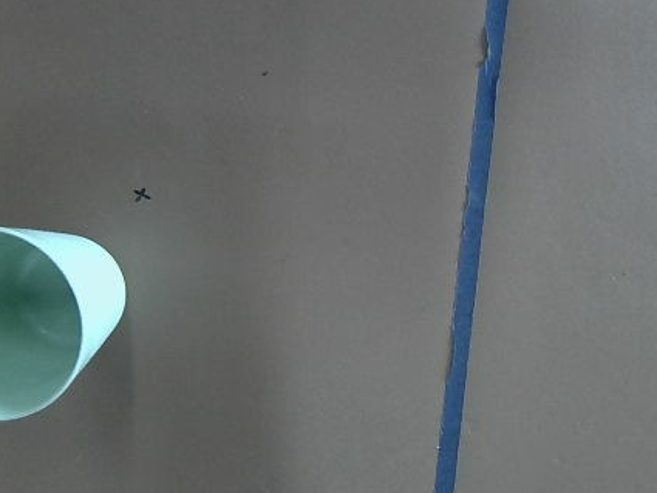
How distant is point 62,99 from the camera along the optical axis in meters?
0.35

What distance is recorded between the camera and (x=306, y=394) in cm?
36.4

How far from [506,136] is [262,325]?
0.15 metres

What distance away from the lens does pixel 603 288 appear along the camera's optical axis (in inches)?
13.93

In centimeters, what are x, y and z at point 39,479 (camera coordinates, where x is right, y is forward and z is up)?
(-14.8, 37.3, -12.0)

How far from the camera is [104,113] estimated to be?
1.162 ft

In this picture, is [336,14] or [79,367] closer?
[79,367]

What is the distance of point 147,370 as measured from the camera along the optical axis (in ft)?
1.20

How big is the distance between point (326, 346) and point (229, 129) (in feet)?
0.39

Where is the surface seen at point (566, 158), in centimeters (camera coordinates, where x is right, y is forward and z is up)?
(11.7, 34.8, 4.4)

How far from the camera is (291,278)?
1.177 ft

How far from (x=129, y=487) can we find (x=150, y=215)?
0.14 metres

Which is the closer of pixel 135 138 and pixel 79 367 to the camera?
pixel 79 367

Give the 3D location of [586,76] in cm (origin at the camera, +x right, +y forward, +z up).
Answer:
(12.6, 34.4, 8.3)

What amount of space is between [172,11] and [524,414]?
26.6 centimetres

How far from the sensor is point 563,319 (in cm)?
35.6

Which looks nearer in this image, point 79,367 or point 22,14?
point 79,367

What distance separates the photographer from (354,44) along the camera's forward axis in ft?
1.14

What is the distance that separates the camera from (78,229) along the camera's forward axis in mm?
360

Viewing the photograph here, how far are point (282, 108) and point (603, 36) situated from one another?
0.16 metres

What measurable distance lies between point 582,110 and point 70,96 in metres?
0.25
